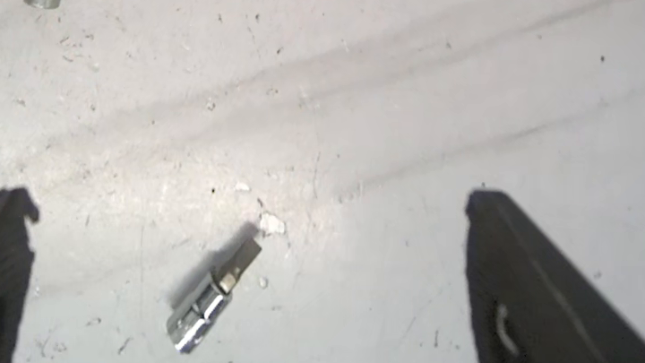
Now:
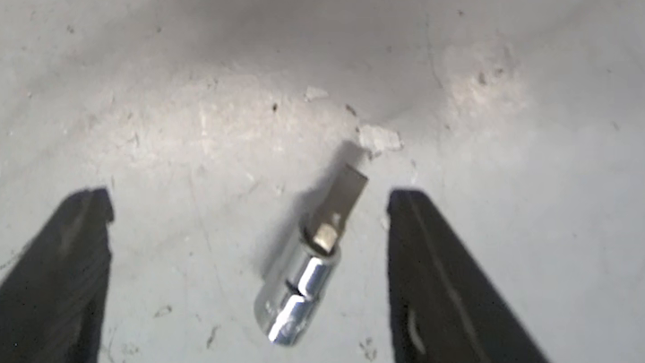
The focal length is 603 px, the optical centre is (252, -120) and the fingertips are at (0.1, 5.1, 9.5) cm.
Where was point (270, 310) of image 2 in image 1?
[181, 326]
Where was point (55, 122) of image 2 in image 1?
[60, 169]
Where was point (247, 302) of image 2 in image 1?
[158, 322]
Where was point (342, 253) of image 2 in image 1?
[233, 296]
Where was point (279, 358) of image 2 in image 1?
out of view
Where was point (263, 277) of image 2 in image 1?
[173, 306]
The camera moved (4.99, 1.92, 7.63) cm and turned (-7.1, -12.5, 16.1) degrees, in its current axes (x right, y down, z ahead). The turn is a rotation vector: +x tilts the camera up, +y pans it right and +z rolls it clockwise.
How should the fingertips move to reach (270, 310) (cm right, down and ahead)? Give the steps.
In image 1: (181, 326)
Lens distortion: small, but non-square pixels can throw off triangulation
Depth by eye ≈ 12.5 cm
Right of the camera ≈ 0.4 cm
Down from the camera ≈ 8.3 cm
Offset = (right, down, depth) - fingertips = (0.4, 8.3, 12.5) - (0.1, 5.1, 9.5) = (0.3, 3.2, 3.0) cm
Between the fingers? no
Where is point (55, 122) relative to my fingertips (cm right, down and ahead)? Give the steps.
In image 1: (60, 169)
Lens distortion: small
Without the rotation = (60, 169) rotated by (7.1, 12.5, -16.1) degrees = (272, 96)
Shift in x = 272 - 55 = 217 px
Pixels from centre = 272 - 252 = 20 px
Depth = (focal length * move right - pixels from centre * move ahead) / shift = (603 * 4.99 - 20 * 7.63) / 217 = (3008.97 - 152.6) / 217 = 2856.37 / 217 = 13.2 cm
Right of the camera ≈ -4.3 cm
Down from the camera ≈ 4.9 cm
Offset = (right, down, depth) - fingertips = (-4.3, 4.9, 13.2) - (0.1, 5.1, 9.5) = (-4.4, -0.2, 3.7) cm
Between the fingers? no
